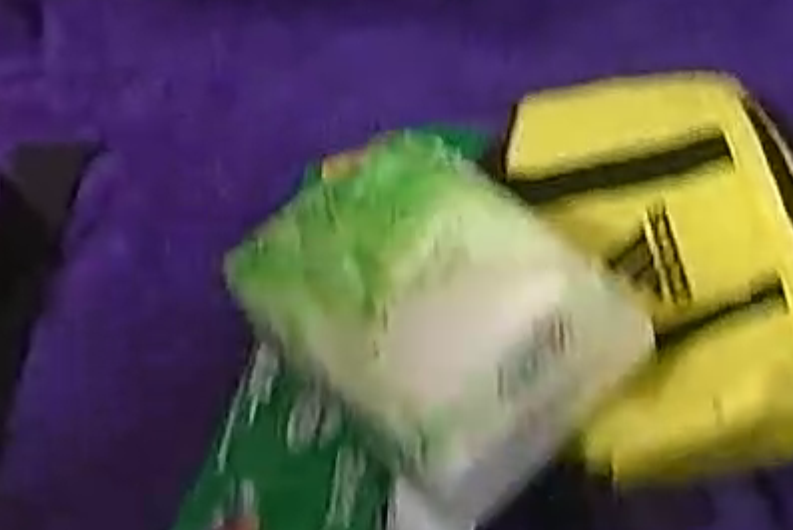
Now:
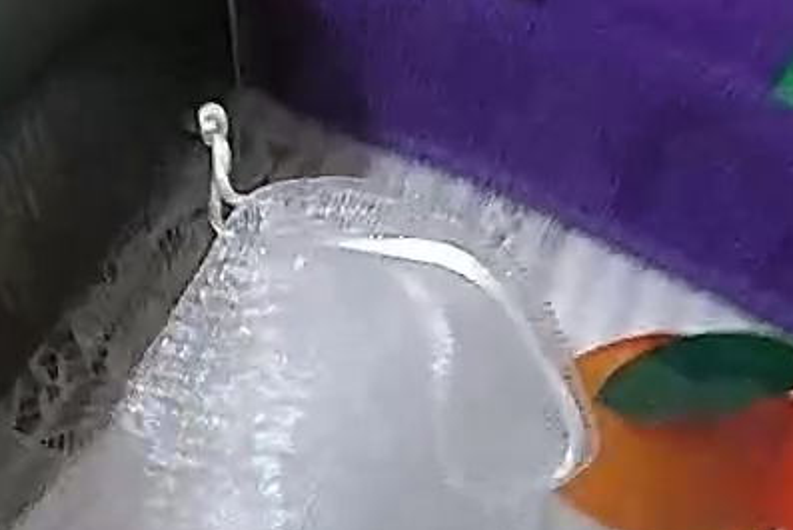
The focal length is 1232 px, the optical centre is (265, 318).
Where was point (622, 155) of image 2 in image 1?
out of view
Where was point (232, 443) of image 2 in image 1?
out of view
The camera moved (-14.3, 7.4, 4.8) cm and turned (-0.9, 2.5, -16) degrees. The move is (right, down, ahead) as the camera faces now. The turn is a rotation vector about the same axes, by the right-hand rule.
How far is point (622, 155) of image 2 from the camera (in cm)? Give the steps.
Match in image 1: out of view, so can't triangulate
Depth: about 20.2 cm
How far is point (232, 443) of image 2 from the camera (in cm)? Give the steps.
Match in image 1: out of view, so can't triangulate
Depth: about 13.5 cm
